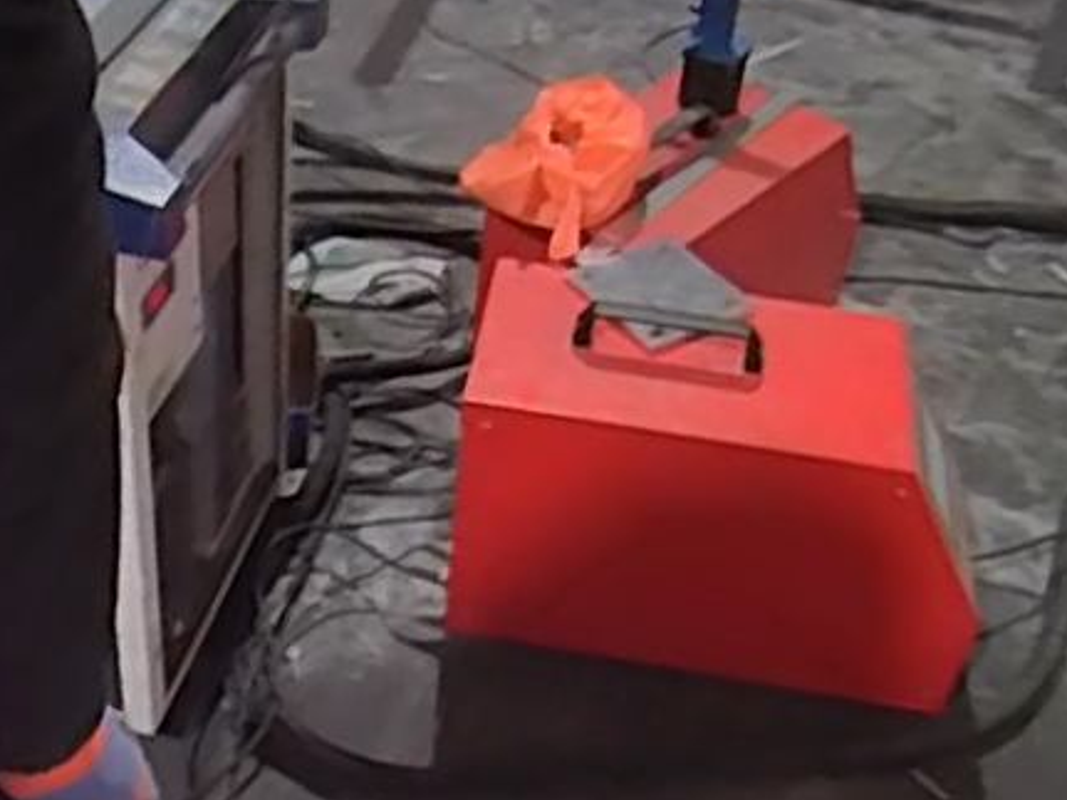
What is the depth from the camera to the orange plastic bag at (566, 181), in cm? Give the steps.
Edges: (617, 84), (490, 213)
Physical size parallel to the image plane ≈ 21.0 cm
Apparent size = √((617 − 490)² + (213 − 84)²) = 181 px
Focal length ≈ 1510 px
Depth = focal length × physical size / apparent size = 1510 × 21.0 / 181 = 175.2 cm
